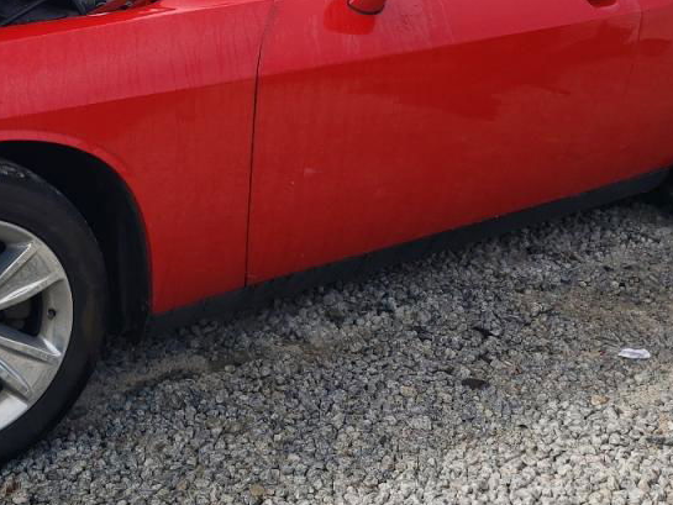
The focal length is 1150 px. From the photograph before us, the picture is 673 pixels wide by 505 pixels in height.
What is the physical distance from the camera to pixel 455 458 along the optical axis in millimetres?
2956

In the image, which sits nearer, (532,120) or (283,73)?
(283,73)

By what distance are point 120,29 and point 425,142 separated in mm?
991

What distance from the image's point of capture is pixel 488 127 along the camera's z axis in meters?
3.40

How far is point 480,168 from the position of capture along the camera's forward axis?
3.45 m

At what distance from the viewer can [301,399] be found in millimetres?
3151

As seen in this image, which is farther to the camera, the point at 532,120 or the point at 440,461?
the point at 532,120

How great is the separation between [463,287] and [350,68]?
1.13 meters

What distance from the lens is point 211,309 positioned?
3.05 meters

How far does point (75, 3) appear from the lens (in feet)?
9.09

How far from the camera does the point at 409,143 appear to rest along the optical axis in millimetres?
3206

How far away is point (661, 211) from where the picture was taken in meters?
4.60

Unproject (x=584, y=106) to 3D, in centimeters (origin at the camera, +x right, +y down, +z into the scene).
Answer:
(77, -46, 365)

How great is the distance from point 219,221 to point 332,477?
68 cm

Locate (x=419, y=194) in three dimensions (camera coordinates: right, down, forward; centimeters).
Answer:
(23, -17, 332)

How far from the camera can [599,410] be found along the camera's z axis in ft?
10.6

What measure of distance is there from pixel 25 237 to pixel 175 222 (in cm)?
40

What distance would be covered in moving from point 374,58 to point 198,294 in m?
0.78

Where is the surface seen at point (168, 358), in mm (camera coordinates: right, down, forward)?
(-484, 304, 3307)

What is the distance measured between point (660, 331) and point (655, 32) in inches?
37.1

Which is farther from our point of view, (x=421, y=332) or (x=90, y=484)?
(x=421, y=332)
